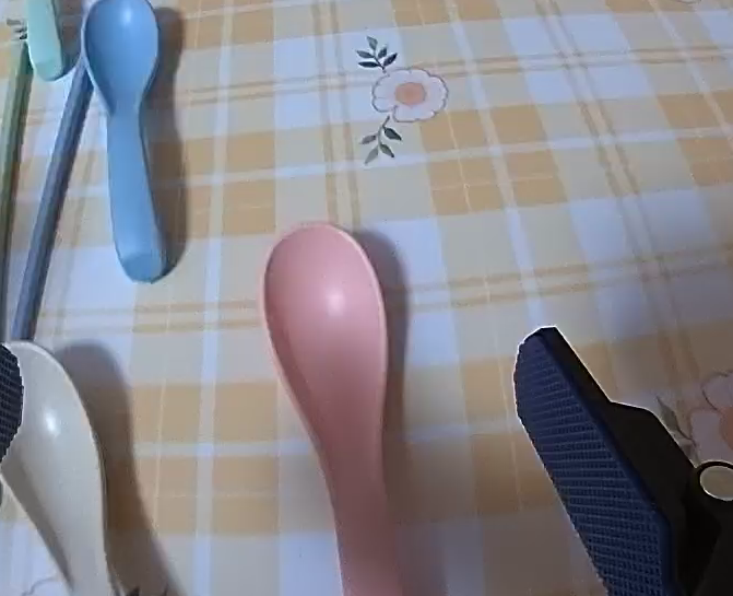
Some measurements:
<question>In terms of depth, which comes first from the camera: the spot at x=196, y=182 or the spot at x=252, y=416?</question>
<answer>The spot at x=252, y=416 sits closer.</answer>
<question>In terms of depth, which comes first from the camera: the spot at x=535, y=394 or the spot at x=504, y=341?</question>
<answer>The spot at x=535, y=394 sits closer.</answer>
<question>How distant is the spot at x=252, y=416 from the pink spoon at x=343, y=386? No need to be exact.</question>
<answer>They're about 3 cm apart.</answer>
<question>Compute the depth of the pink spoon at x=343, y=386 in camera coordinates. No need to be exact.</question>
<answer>The depth is 20 cm.</answer>
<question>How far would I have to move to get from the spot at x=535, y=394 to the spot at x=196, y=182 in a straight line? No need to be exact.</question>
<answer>They're about 17 cm apart.</answer>
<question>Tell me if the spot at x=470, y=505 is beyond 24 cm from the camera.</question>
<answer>No</answer>
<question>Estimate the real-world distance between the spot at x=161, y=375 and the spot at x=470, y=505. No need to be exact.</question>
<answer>I get 10 cm.</answer>
